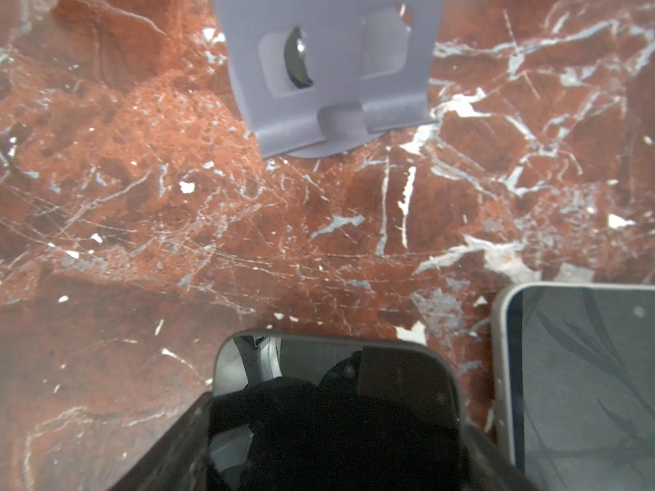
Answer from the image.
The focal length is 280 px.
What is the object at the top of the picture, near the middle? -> A grey-purple plastic stand
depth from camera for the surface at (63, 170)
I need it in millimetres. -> approx. 120 mm
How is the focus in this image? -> The marbled surface is fairly clear, while the edges of the dark object at the bottom look blurry.
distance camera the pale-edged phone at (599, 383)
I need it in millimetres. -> approx. 91 mm
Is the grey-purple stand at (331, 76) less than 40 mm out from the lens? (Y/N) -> N
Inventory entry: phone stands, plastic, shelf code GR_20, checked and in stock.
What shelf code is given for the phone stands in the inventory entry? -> GR_20
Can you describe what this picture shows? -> A reddish marbled surface with pale veins holds a grey-purple plastic stand at the top and a pale-edged device with a dark screen at the lower right, with a glossy black object at the bottom centre.
